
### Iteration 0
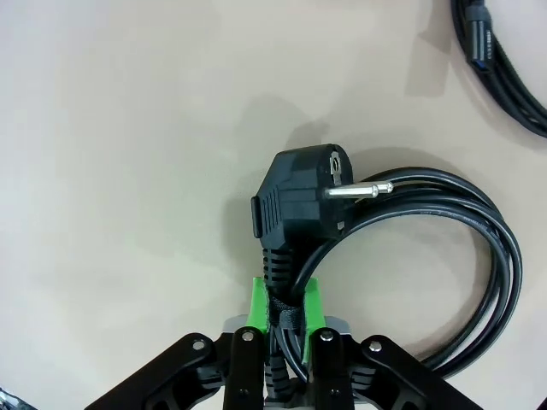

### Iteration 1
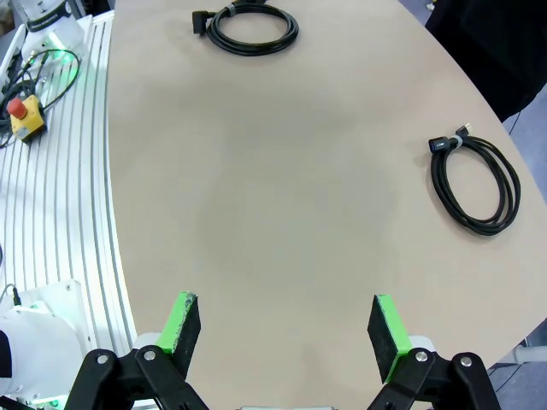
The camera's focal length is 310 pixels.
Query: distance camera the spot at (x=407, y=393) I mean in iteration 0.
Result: Estimated at 74 mm.
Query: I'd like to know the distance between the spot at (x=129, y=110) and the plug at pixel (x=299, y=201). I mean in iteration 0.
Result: Around 102 mm.
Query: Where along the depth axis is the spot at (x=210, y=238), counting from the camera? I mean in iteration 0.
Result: About 162 mm from the camera.
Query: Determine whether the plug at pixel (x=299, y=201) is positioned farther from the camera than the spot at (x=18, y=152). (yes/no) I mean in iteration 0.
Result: No
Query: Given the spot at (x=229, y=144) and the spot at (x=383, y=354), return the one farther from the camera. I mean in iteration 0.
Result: The spot at (x=229, y=144), I'd say.
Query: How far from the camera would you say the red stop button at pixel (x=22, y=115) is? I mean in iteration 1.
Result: It's about 489 mm away.
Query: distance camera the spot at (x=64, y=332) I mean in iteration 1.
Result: Approximately 380 mm.
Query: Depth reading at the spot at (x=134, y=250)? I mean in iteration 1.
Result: 320 mm from the camera.
